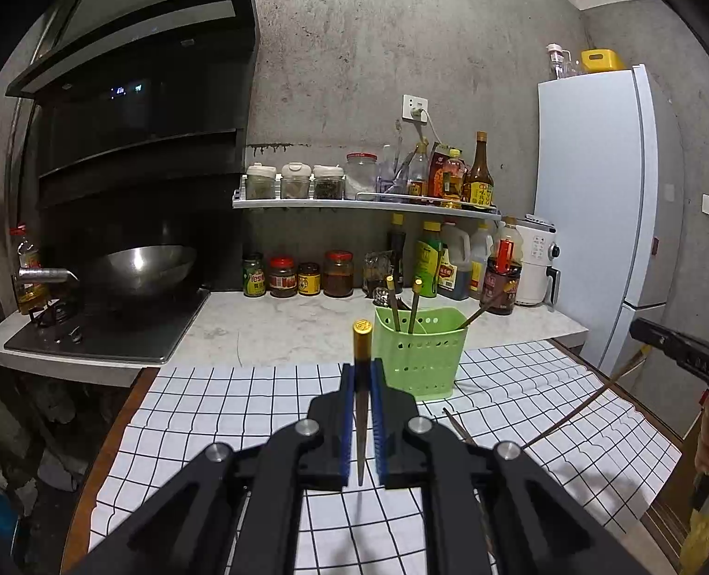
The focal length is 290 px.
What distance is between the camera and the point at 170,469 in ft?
0.811

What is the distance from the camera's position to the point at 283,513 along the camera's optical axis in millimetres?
45

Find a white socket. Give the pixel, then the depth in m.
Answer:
[414,109], 0.790 m

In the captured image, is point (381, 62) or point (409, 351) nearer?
point (409, 351)

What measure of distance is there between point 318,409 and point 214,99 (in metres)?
0.872

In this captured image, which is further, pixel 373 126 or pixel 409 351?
pixel 373 126

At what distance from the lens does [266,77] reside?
26.36 inches

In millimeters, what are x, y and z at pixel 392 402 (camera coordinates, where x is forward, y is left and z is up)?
(93, -13, -40)

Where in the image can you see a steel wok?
(142, 269)

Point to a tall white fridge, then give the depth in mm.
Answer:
(592, 199), 682 mm

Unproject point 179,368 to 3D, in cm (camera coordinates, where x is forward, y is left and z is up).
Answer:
(45.5, 33.4, -14.9)

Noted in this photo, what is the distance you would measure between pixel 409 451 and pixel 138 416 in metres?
0.450

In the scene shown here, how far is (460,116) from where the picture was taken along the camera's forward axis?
2.701ft

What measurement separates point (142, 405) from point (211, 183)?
0.632 metres

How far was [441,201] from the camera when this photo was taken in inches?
31.05

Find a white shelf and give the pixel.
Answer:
(360, 205)

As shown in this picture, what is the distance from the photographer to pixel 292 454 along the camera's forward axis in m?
0.066

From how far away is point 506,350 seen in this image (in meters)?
0.594

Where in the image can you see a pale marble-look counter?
(276, 324)

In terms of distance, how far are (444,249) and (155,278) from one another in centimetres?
82.8

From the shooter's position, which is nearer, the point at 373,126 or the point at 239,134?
the point at 239,134

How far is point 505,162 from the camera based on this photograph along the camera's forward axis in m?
0.909

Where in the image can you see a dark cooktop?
(105, 334)
